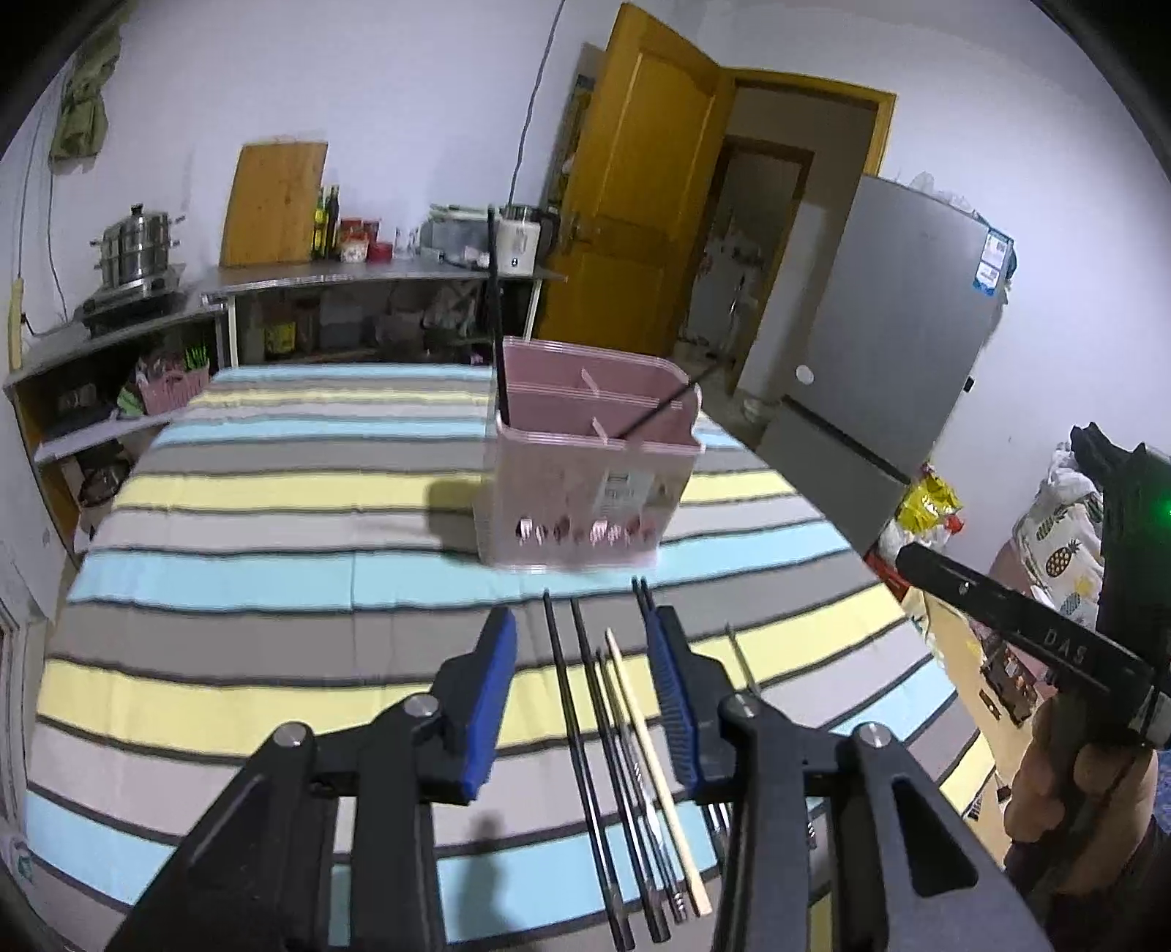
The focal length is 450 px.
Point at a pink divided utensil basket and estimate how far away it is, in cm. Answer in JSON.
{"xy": [567, 493], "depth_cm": 29.7}
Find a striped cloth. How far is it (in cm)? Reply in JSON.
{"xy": [282, 563], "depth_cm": 26.5}
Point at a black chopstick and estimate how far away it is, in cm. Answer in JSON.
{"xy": [604, 864], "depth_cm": 17.0}
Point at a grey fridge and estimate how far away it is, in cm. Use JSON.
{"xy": [904, 318], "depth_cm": 88.9}
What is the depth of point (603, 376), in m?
0.349
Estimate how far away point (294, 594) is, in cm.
25.1
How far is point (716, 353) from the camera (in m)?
3.798
